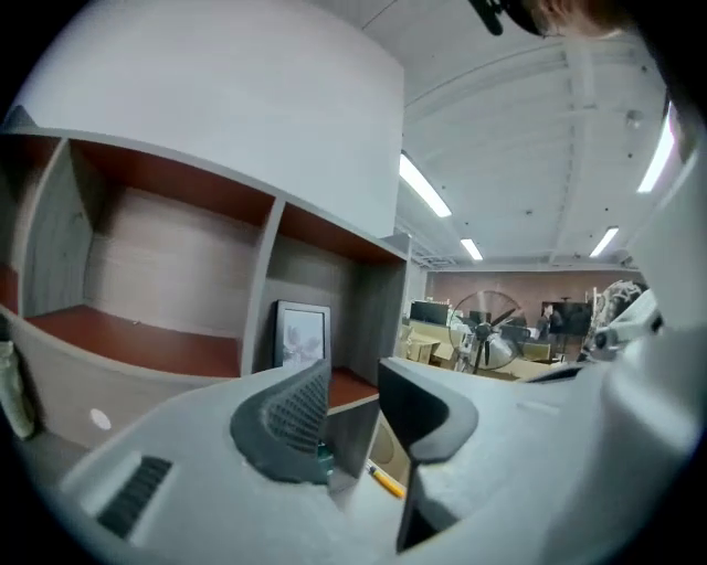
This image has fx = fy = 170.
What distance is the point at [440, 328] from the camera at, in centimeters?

about 196.7 centimeters

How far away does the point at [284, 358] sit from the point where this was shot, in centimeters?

about 27.0 centimeters

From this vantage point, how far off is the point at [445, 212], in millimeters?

about 1921 millimeters

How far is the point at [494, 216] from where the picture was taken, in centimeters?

about 226.2 centimeters

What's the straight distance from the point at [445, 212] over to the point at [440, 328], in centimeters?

about 150.6 centimeters

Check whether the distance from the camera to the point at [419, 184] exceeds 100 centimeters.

yes

